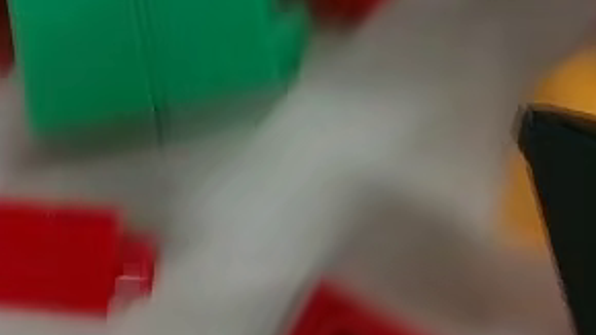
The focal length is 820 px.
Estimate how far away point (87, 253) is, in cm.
11.8
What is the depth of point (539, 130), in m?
0.098
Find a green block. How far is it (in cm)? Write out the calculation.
Location: (81, 52)
Opposite edges: (12, 38), (138, 19)
Size in pixels = √((138 − 12)² + (38 − 19)²) = 127 px
Actual size ≈ 1.9 cm
Depth = focal length × actual size ÷ size in pixels = 820 × 1.9 ÷ 127 = 12.3 cm
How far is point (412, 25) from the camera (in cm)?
14.4
